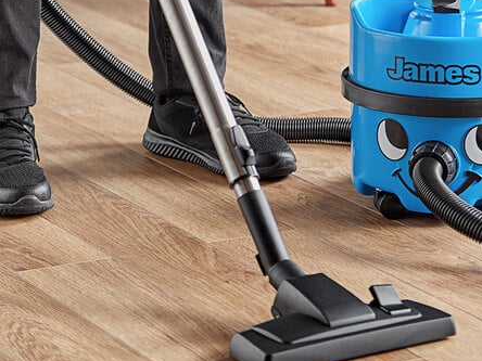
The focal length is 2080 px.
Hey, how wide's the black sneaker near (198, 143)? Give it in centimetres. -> 11.6
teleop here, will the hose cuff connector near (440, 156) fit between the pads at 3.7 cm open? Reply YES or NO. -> NO
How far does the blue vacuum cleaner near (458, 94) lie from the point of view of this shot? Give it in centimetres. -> 280.2
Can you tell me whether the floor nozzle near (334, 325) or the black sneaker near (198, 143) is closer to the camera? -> floor nozzle
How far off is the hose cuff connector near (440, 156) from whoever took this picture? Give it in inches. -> 110.3
